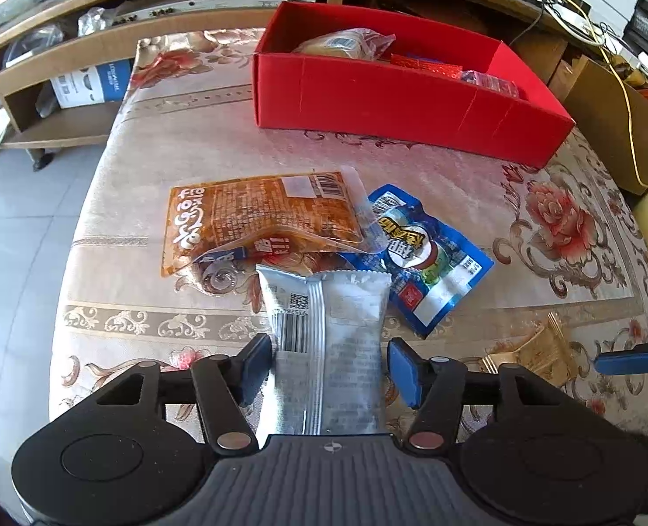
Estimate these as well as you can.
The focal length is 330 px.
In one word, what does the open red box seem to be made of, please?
Cardboard
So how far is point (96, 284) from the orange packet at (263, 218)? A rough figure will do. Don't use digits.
One hundred fourteen millimetres.
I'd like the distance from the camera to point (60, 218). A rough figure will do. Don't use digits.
Four hundred ninety-seven millimetres.
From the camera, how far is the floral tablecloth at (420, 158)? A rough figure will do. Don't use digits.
Two hundred fifty millimetres.
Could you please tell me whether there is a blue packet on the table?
Yes, there is a blue packet on the table.
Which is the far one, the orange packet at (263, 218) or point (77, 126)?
Point (77, 126).
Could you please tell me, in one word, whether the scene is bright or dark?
Bright
